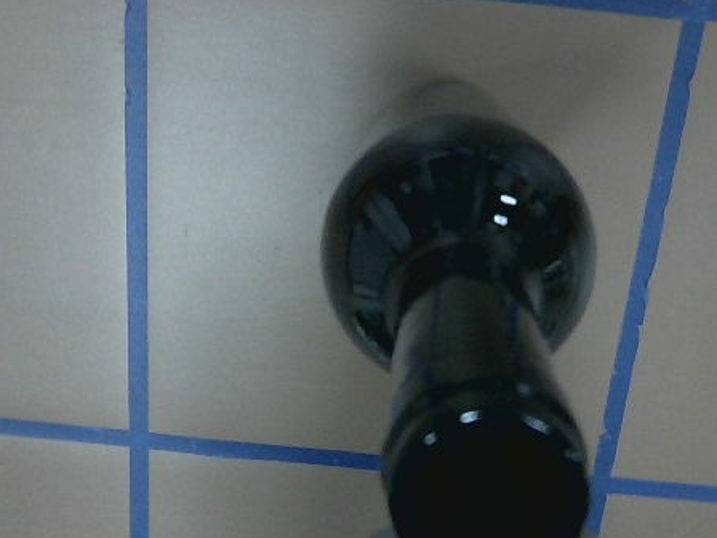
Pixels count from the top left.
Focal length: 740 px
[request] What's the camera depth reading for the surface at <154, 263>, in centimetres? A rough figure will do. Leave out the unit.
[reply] 37
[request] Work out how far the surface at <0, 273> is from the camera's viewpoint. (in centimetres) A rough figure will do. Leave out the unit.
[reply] 38
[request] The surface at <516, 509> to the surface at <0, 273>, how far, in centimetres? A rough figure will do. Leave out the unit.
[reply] 33
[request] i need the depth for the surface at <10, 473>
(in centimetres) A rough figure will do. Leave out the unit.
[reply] 42
